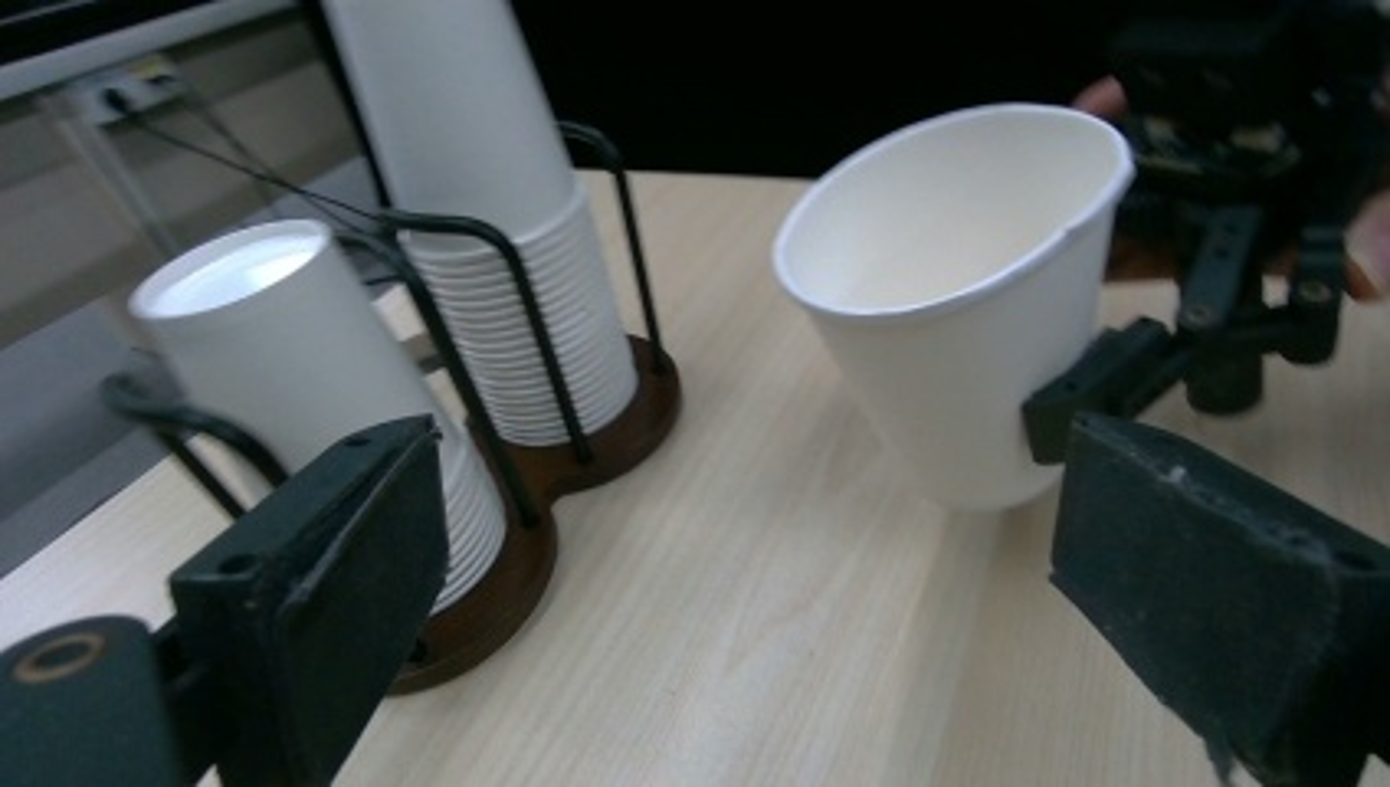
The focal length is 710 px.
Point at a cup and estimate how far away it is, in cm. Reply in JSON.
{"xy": [942, 237], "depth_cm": 20.1}
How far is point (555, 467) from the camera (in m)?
0.308
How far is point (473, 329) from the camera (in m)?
0.280
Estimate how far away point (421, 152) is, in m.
0.240
